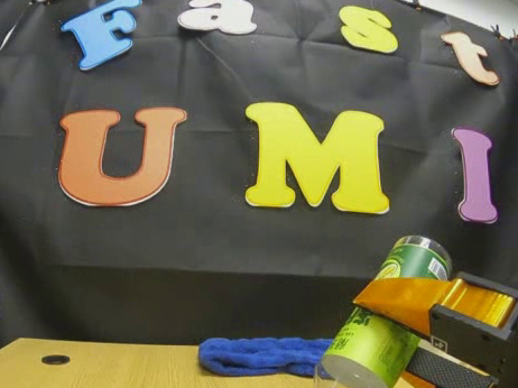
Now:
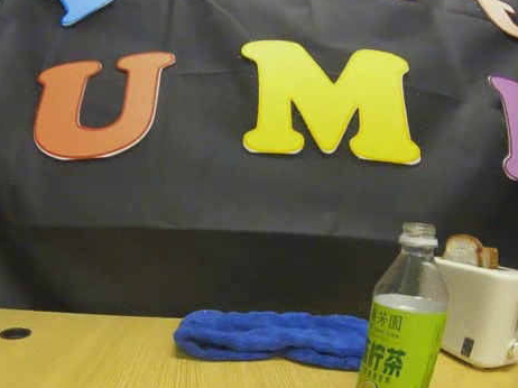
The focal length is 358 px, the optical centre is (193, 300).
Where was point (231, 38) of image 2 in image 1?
[236, 98]
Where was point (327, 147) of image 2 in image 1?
[314, 201]
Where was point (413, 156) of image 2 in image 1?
[383, 206]
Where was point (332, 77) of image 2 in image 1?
[320, 138]
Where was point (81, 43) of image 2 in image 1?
[99, 89]
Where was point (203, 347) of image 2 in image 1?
[225, 365]
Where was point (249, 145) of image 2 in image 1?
[250, 199]
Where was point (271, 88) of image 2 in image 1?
[269, 148]
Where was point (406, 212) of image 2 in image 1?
[376, 253]
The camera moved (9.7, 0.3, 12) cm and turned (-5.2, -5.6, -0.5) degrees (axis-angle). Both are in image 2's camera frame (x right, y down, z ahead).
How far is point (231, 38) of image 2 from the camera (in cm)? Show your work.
Same point in image 1: (236, 98)
Lens distortion: too large to triangulate
Estimated depth ≈ 55.7 cm
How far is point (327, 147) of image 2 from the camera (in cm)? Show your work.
Same point in image 1: (314, 201)
Lens distortion: too large to triangulate
Estimated depth ≈ 56.0 cm
